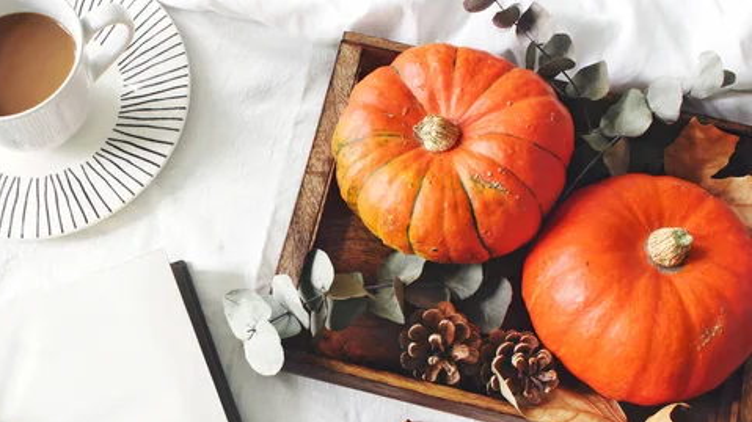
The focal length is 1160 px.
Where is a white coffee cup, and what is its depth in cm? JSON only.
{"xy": [66, 94], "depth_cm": 70.1}
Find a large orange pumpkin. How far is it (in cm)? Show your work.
Position in the image: (452, 154)
Edges: (333, 148), (569, 157)
Span in pixels = √((569 − 333)² + (157 − 148)²) = 236 px
Real span ≈ 13.5 cm
Depth = focal length × real span ÷ span in pixels = 1160 × 13.5 ÷ 236 = 66.4 cm
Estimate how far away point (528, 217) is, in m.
0.658
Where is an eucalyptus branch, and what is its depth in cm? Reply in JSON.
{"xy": [515, 24], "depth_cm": 72.0}
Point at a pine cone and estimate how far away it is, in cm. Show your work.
Position in the image: (440, 345)
Edges: (407, 328), (478, 366)
Span in pixels = √((478 − 407)² + (366 − 328)²) = 81 px
Real span ≈ 4.7 cm
Depth = focal length × real span ÷ span in pixels = 1160 × 4.7 ÷ 81 = 67.3 cm
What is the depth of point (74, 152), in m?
0.753
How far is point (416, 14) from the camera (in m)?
0.760
